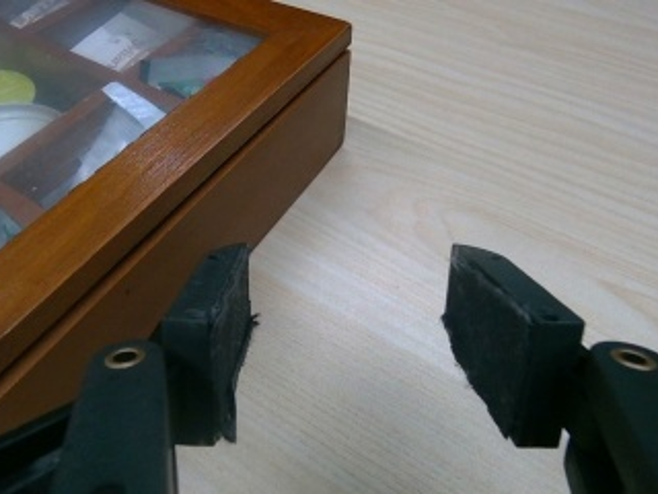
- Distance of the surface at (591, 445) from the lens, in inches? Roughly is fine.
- approx. 3 inches
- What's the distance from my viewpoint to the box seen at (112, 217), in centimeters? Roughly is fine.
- approx. 12 centimeters
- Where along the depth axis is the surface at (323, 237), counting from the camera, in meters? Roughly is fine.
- approx. 0.20 meters
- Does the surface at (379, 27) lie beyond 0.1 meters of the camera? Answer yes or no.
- yes
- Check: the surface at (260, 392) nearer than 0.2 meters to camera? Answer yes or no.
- yes
